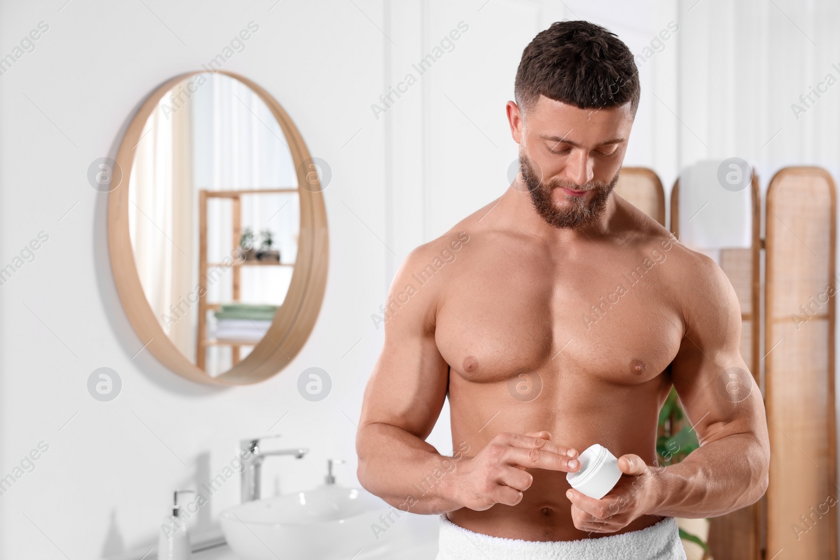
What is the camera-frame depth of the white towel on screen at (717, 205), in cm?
269.3
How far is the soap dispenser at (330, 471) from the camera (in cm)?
200.6
